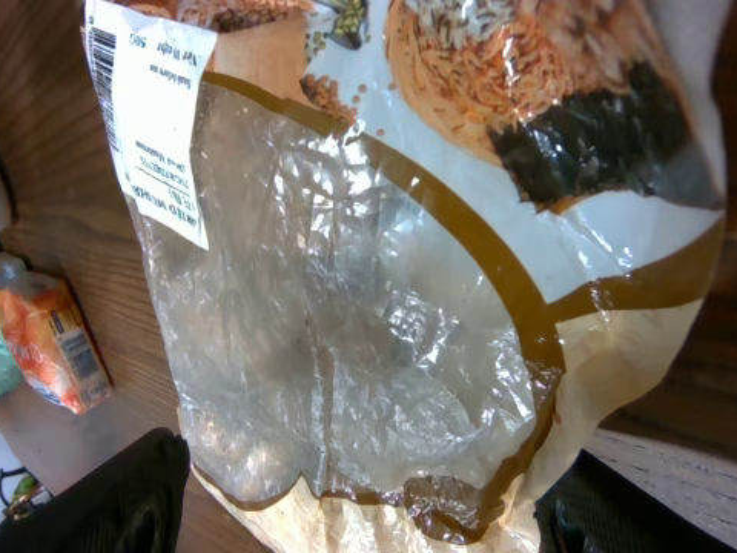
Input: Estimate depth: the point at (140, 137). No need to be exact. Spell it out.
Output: ten centimetres
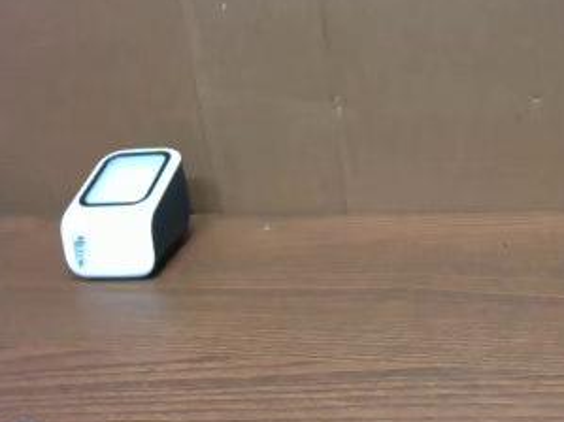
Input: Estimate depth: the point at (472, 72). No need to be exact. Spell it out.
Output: fifty-six centimetres
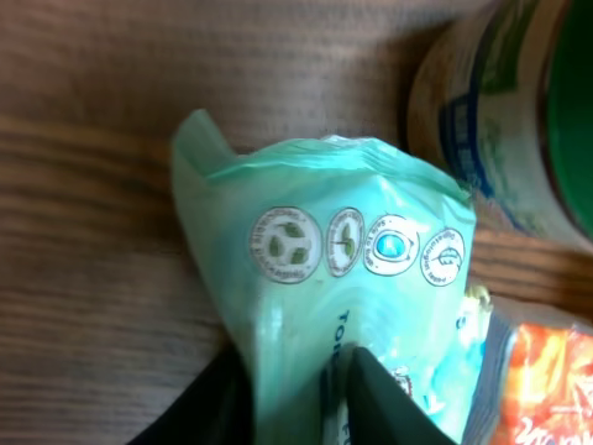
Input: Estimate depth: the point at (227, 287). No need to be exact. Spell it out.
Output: eight centimetres
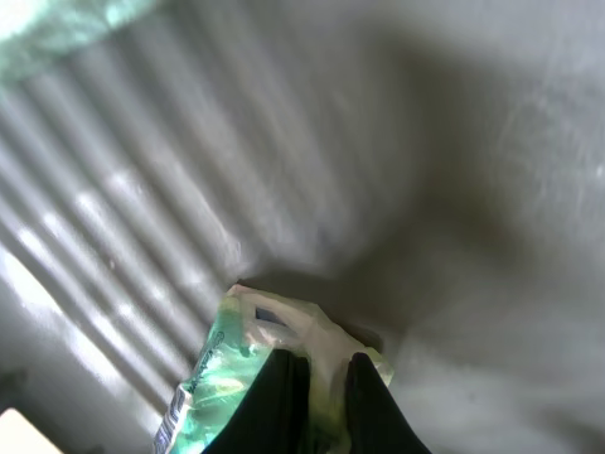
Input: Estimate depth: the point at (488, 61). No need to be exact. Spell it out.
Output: seven centimetres
